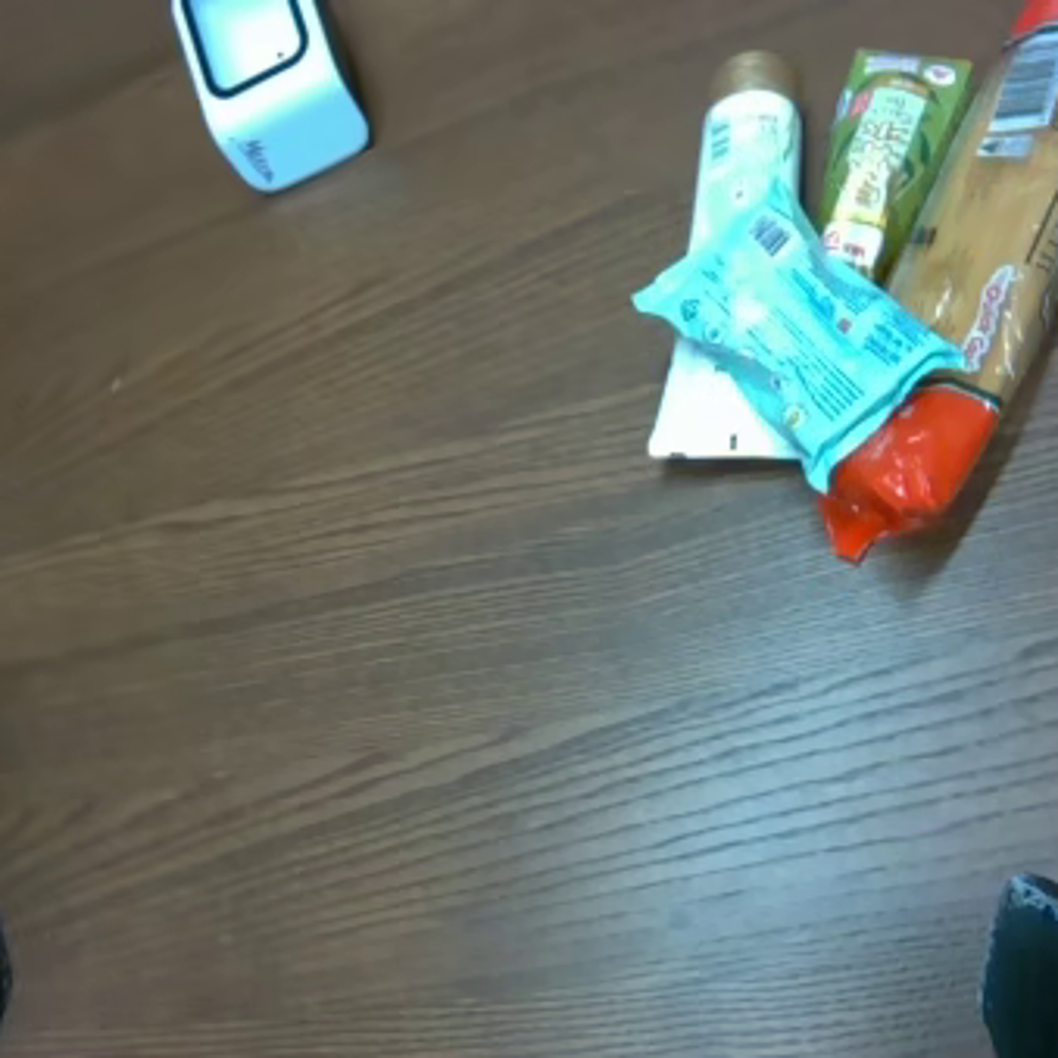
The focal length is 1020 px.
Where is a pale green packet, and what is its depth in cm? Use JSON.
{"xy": [759, 298], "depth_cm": 43.8}
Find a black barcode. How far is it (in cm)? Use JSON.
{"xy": [1031, 95], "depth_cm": 43.9}
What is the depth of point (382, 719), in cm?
51.5
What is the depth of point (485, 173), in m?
0.602
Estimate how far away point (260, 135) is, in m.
0.621
